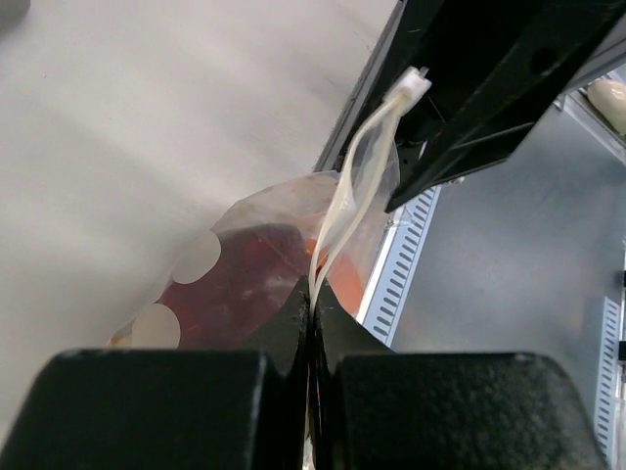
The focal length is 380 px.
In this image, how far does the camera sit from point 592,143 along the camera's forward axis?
2.152 ft

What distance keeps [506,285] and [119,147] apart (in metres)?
0.464

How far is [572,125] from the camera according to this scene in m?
0.642

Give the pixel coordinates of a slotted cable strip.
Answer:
[401,264]

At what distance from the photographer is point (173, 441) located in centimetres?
3.0

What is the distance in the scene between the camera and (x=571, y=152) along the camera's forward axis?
62.2 centimetres

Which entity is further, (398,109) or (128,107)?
(128,107)

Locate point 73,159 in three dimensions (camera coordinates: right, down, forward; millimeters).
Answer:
(-199, -65, 310)

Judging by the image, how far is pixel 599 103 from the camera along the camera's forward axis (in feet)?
2.219

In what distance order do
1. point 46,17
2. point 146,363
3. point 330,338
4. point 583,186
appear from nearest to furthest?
point 146,363 < point 330,338 < point 46,17 < point 583,186

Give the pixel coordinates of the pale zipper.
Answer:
(365, 157)

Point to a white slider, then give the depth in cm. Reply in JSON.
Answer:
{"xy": [417, 85], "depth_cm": 15.3}

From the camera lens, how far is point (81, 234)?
30.0cm

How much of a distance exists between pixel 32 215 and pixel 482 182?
496 millimetres

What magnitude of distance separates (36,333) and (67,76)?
212 mm

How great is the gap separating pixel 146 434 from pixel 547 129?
0.716 metres

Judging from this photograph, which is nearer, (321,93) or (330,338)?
(330,338)

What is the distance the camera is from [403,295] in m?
0.414

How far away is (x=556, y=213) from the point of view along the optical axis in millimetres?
566

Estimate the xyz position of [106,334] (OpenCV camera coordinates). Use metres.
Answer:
(-0.162, 0.074, 0.292)
